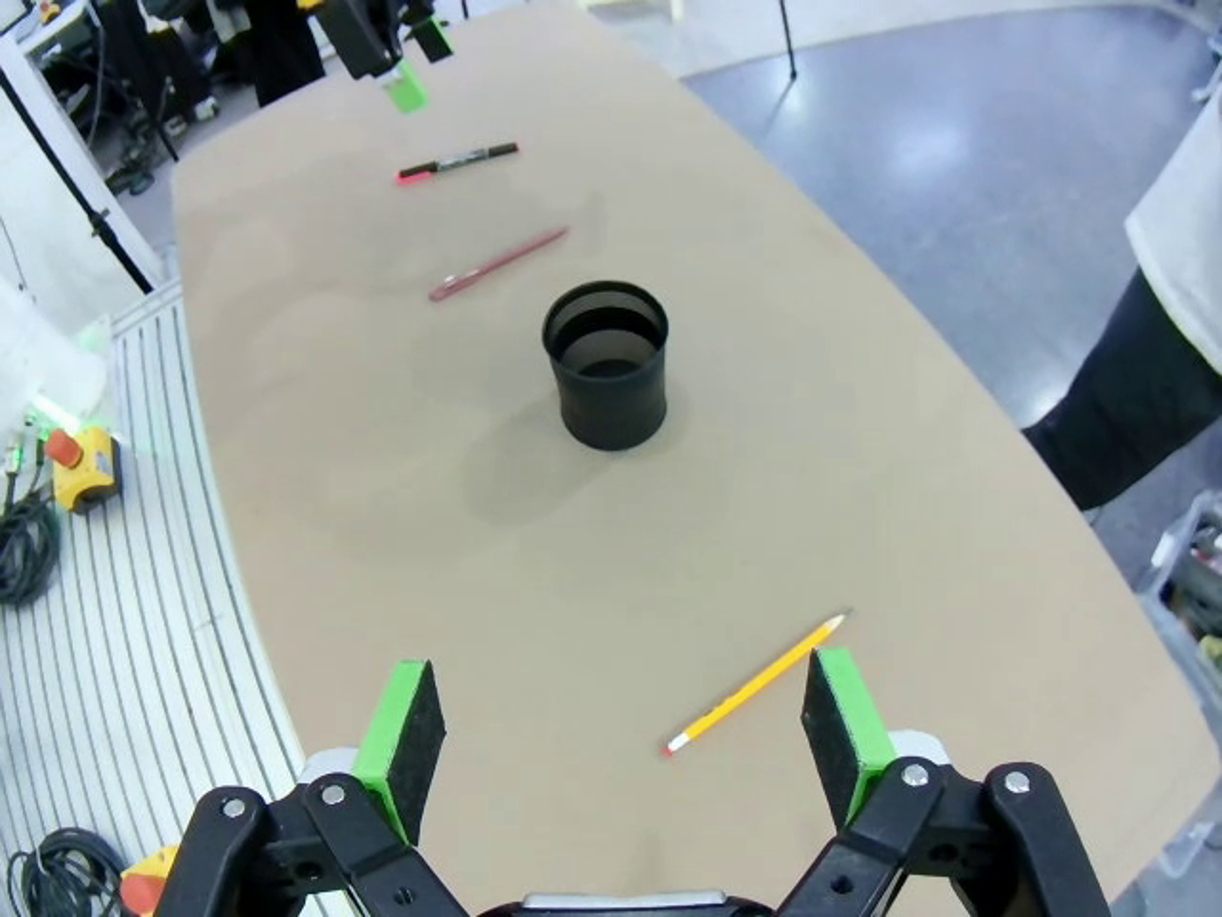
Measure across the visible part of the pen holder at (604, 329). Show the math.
Real span ≈ 12.3 cm
Edges: (605, 281), (605, 449)
Apparent span = 449 - 281 = 168 px
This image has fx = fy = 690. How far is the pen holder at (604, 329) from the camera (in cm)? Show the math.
Depth = focal length × real span / apparent span = 690 × 12.3 / 168 = 50.5 cm
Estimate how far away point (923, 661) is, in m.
0.436
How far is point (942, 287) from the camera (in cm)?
174.9
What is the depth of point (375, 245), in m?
0.630
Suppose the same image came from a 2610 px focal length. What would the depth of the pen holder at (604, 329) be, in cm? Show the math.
Depth = focal length × real span / apparent span = 2610 × 12.3 / 168 = 191.1 cm
